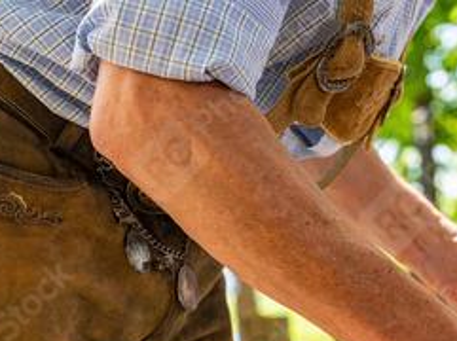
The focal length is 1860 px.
### What's the camera depth reading for the decorative chain on lederhosen at [148, 233]?
A. 162 cm
B. 239 cm
C. 353 cm
D. 110 cm
A

